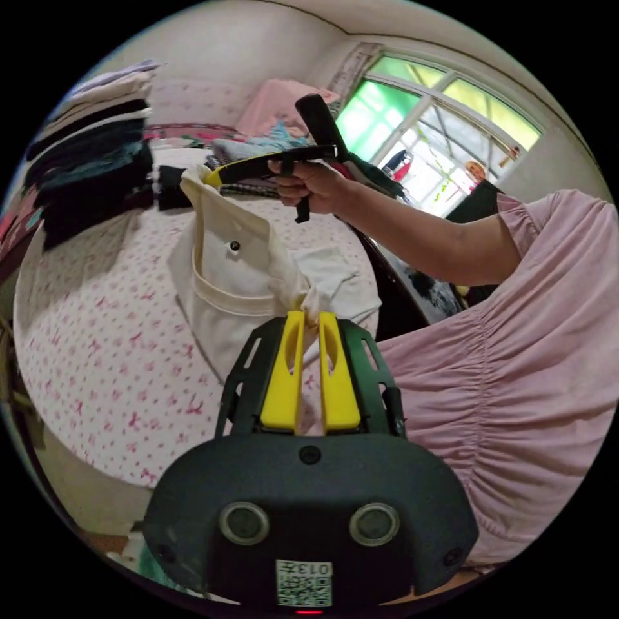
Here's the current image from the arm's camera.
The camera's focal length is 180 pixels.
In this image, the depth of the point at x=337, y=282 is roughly 515 millimetres.
